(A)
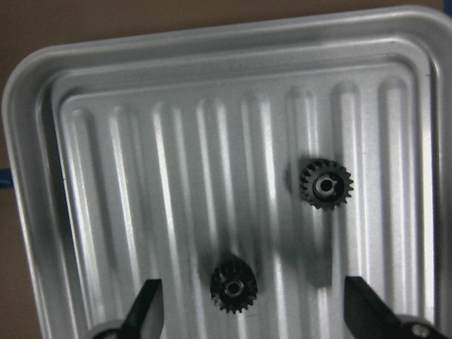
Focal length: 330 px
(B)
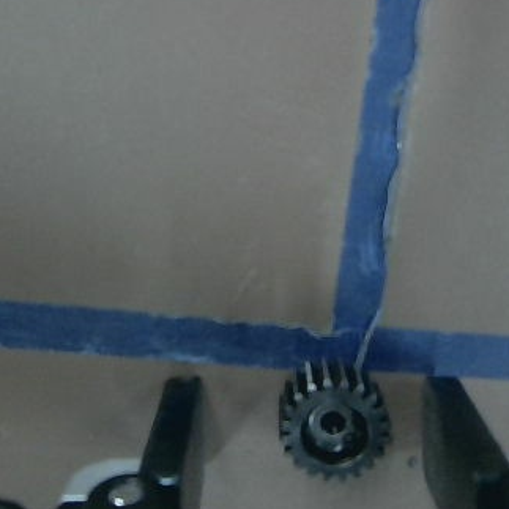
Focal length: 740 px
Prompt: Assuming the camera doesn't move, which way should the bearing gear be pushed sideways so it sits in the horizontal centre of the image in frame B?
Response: left

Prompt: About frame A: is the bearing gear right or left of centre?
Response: right

